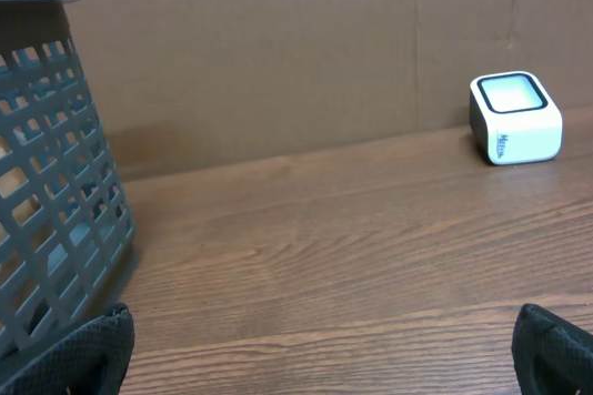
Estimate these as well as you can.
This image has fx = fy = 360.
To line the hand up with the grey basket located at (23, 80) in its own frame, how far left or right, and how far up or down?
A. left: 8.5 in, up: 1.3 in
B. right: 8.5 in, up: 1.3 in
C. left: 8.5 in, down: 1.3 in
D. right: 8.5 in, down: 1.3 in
A
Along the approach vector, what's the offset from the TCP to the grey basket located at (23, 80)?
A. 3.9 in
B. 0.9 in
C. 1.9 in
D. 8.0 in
D
